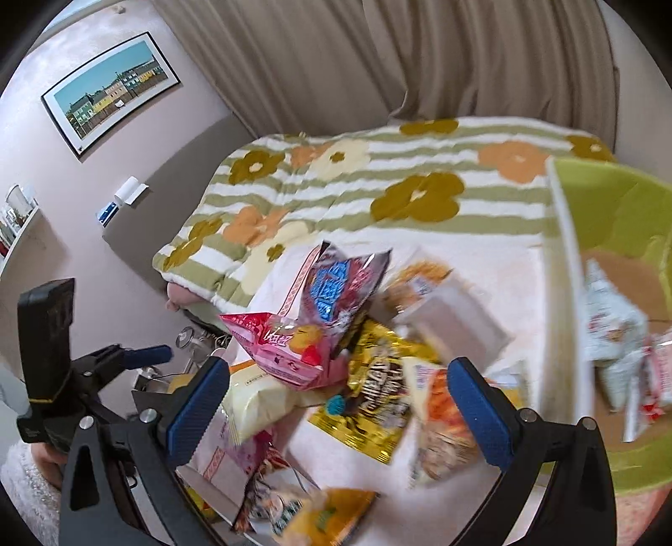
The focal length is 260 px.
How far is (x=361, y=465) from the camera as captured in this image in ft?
0.65

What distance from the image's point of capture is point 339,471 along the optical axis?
0.659 ft

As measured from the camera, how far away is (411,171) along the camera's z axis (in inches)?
29.27

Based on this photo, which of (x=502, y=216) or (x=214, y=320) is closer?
(x=502, y=216)

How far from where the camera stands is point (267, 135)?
4.258ft

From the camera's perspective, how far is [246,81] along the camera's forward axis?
1.10 meters

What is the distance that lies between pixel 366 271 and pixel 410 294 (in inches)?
2.19

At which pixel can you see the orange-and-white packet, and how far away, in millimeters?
(441, 424), 138 millimeters

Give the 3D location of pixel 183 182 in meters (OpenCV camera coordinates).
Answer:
(-0.767, -0.520, 1.058)

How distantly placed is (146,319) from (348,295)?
117.0cm

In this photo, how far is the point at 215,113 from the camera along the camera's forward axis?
120.3cm

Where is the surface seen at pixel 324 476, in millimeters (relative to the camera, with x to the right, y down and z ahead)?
(-12, 184, 203)

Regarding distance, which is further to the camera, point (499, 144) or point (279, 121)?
point (279, 121)

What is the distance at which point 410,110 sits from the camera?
102.5 cm

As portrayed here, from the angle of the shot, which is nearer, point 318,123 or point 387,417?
point 387,417

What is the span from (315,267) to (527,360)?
0.761 feet

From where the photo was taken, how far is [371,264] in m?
0.24
